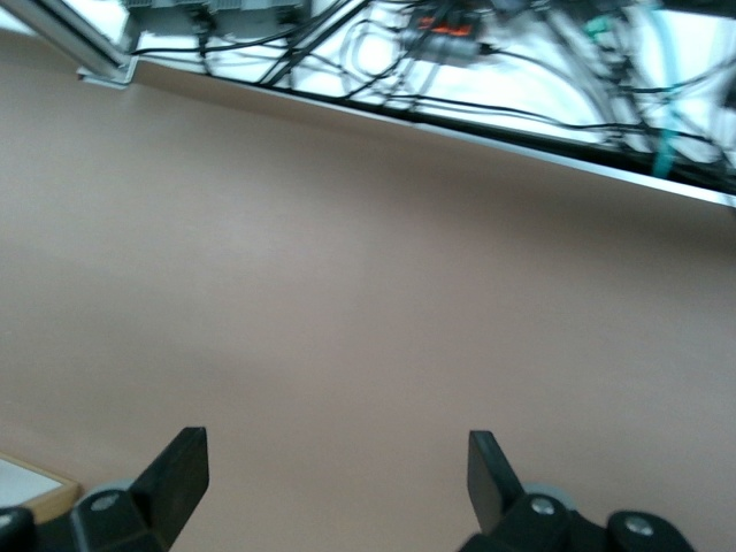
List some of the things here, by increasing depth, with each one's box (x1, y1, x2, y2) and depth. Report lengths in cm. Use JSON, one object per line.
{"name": "black cable", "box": [630, 55, 736, 94], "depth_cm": 50.0}
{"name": "black cable", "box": [259, 0, 351, 82], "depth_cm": 57.0}
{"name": "black cable", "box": [259, 0, 373, 86], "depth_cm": 57.1}
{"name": "black cable", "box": [198, 33, 213, 77], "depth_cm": 58.6}

